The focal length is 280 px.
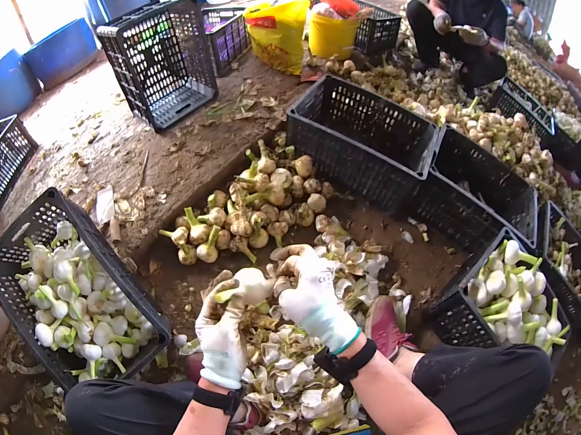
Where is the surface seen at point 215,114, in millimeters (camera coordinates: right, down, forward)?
(-264, -382, 951)

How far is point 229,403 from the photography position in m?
0.306

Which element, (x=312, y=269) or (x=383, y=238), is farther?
(x=383, y=238)

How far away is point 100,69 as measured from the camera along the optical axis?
4.346ft

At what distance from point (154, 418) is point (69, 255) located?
0.439m

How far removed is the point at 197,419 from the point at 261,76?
1.205 meters

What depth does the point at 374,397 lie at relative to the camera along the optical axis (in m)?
0.304

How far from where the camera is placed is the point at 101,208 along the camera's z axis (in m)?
0.728

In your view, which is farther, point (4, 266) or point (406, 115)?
point (406, 115)

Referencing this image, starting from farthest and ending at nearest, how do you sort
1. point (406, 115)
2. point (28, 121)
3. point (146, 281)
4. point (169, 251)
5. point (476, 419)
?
point (28, 121) → point (406, 115) → point (169, 251) → point (146, 281) → point (476, 419)

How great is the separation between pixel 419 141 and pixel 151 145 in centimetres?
95.1

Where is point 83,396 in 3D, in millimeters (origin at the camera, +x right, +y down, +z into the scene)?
(-275, 243, 240)

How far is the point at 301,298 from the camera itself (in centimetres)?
35.6

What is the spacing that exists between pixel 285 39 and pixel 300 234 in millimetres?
816

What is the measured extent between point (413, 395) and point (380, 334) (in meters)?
0.339

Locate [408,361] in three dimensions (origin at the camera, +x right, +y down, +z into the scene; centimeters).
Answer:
(27.8, 31.7, 53.2)

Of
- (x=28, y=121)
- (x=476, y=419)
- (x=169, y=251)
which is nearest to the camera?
(x=476, y=419)

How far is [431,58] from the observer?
1466mm

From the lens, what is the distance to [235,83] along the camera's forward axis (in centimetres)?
107.0

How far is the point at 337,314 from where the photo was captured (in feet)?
1.141

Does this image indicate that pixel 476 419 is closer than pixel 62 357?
Yes

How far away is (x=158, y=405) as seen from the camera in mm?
293

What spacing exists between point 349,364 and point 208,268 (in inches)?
21.46
